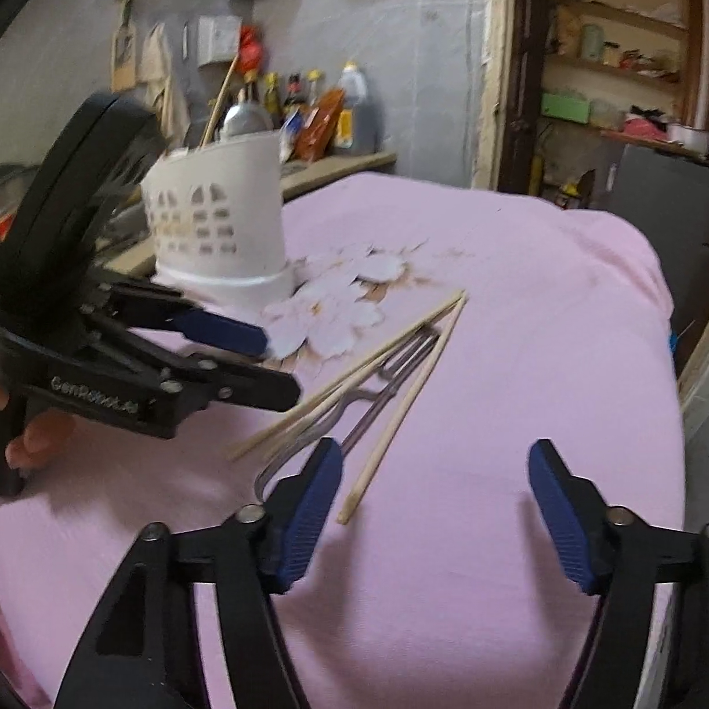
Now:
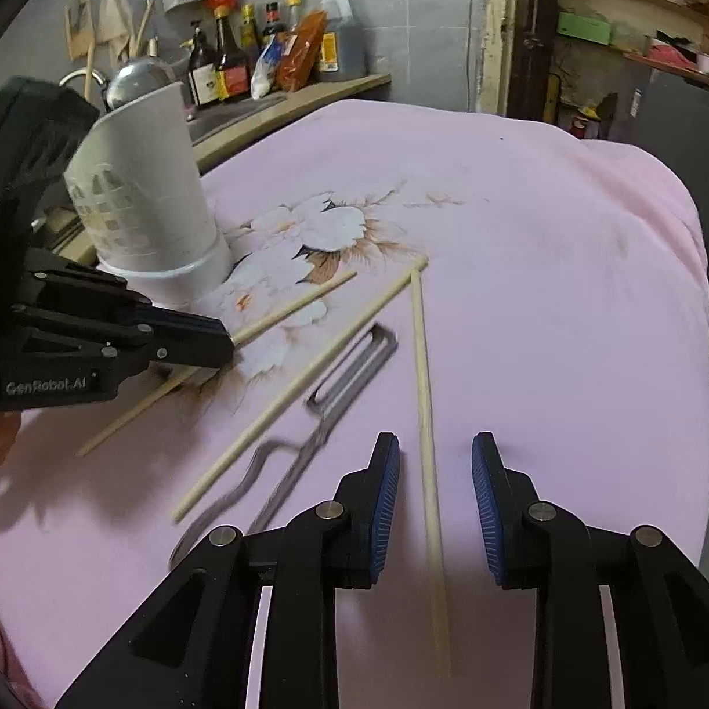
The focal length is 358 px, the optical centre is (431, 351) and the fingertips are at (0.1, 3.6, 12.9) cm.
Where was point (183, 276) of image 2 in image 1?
[258, 286]
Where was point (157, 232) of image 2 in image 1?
[247, 245]
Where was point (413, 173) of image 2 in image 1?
[433, 233]
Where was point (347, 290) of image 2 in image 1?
[397, 307]
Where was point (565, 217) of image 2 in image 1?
[552, 264]
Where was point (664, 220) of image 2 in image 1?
[627, 263]
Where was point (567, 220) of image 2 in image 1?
[553, 266]
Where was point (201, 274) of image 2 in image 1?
[273, 286]
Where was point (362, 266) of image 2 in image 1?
[405, 293]
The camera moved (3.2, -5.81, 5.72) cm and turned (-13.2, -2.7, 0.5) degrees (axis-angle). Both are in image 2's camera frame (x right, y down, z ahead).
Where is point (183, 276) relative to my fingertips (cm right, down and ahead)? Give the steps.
In image 1: (258, 286)
Lens distortion: too large to triangulate
Depth by eye ≈ 17.7 cm
Right of the camera ≈ -15.2 cm
Down from the camera ≈ -4.6 cm
Offset = (right, down, depth) - fingertips = (-15.2, -4.6, 17.7) - (0.1, 3.6, 12.9) = (-15.3, -8.2, 4.8) cm
Between the fingers? no
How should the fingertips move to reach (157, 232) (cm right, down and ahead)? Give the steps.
In image 1: (247, 245)
Lens distortion: too large to triangulate
Depth by eye ≈ 15.2 cm
Right of the camera ≈ -15.7 cm
Down from the camera ≈ -6.8 cm
Offset = (right, down, depth) - fingertips = (-15.7, -6.8, 15.2) - (0.1, 3.6, 12.9) = (-15.8, -10.4, 2.3) cm
Between the fingers? no
